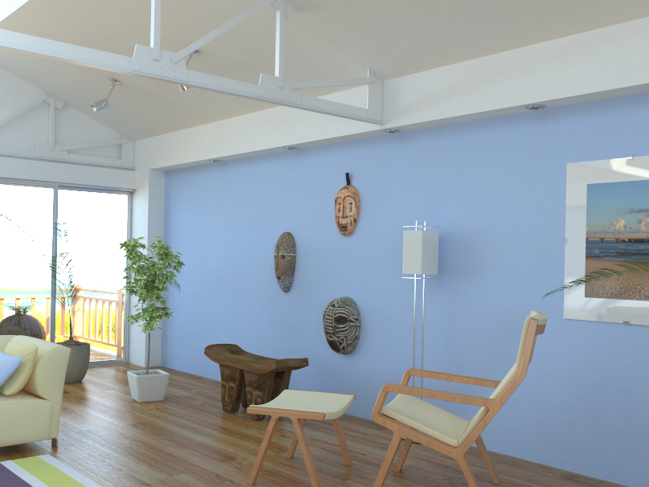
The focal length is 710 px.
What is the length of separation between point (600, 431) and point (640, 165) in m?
1.53

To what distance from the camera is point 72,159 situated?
7.72 meters

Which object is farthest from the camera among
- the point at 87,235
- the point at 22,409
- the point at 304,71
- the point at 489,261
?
the point at 87,235

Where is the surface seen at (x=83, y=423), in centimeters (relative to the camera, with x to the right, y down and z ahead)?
(-176, 132, 517)

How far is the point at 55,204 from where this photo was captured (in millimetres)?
7598

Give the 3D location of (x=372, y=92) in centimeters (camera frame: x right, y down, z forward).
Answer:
(34, -109, 515)

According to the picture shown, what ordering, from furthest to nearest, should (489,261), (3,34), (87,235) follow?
(87,235) > (489,261) > (3,34)

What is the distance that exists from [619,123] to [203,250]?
14.8ft

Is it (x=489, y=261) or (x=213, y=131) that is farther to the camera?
(x=213, y=131)

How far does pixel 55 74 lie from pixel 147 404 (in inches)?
134

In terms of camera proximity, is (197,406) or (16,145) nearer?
(197,406)

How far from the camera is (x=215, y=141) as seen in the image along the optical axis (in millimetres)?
6917

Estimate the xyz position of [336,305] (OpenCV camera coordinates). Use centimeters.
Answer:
(10, 49, 563)

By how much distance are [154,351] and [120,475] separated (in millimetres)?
4058

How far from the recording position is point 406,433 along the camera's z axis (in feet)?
11.7

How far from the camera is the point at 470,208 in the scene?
4855 millimetres

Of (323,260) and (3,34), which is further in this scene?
(323,260)

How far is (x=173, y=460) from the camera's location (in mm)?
4297

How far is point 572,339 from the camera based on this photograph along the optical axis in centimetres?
426

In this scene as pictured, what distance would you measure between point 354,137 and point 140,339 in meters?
3.79

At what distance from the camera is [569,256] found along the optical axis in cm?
428

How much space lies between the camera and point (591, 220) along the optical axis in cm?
418

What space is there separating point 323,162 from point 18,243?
11.5ft
